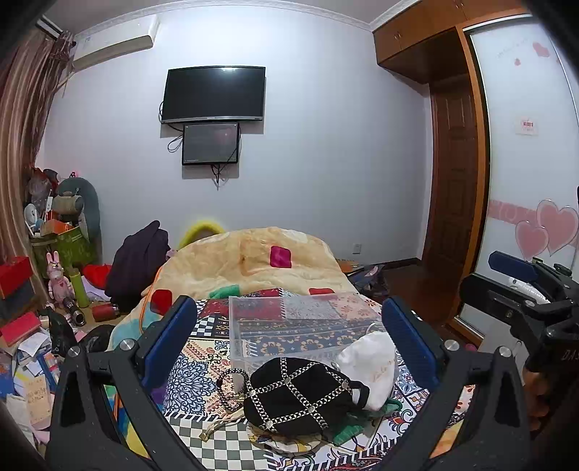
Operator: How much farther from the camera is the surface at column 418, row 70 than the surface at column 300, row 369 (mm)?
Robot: 1231 mm
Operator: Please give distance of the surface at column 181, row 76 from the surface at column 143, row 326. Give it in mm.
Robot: 1550 mm
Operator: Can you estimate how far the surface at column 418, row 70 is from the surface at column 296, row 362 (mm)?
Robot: 2459 mm
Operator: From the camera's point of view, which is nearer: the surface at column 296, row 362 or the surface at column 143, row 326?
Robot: the surface at column 296, row 362
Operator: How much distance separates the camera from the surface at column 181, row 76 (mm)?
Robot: 1137 mm
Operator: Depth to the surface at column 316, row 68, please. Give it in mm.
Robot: 1438 mm
